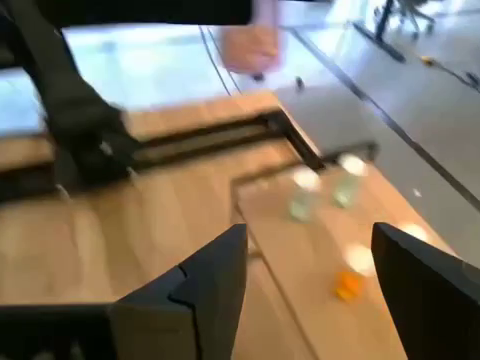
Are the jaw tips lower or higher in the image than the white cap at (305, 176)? lower
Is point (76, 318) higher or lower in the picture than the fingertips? lower
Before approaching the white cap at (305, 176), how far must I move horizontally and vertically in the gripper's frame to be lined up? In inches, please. right 0.4 inches and down 2.3 inches
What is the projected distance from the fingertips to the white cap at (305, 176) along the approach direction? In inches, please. 8.6 inches
